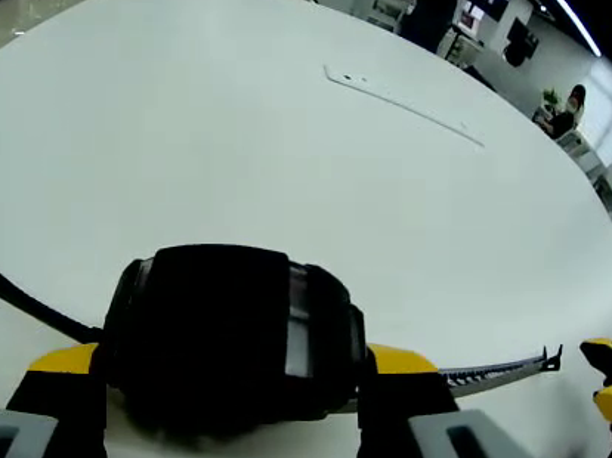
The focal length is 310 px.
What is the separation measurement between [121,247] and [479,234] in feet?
1.008

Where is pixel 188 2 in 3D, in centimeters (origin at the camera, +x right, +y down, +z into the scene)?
(-20.1, -42.6, 43.8)

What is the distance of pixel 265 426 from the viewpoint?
121 millimetres

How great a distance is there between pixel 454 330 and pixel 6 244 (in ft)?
0.944

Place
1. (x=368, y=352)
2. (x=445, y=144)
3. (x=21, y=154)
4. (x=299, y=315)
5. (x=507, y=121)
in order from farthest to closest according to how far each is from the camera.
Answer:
(x=507, y=121) → (x=445, y=144) → (x=21, y=154) → (x=368, y=352) → (x=299, y=315)

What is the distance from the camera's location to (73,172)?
15.5 centimetres

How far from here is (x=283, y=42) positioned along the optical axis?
41.3 centimetres

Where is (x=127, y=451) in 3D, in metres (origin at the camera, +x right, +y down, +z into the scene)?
(-0.068, 0.096, 0.090)

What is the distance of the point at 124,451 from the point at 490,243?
1.095 ft

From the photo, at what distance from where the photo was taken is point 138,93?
8.78 inches

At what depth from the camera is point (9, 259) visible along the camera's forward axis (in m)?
0.108

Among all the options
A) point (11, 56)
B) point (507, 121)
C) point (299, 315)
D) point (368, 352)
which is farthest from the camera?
point (507, 121)

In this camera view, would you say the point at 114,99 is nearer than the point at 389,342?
No

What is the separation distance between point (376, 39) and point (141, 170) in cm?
72.2

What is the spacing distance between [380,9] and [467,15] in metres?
1.206

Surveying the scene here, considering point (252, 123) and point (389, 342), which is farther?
point (252, 123)

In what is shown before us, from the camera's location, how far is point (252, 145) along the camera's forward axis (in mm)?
231

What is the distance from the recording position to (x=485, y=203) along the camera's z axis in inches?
12.97

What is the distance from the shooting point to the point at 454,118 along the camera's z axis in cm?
47.4

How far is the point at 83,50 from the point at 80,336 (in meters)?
0.319

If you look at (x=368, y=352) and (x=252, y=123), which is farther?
(x=252, y=123)

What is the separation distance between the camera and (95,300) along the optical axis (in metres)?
0.122

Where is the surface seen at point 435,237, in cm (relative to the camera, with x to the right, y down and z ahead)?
(11.0, 0.8, 24.8)
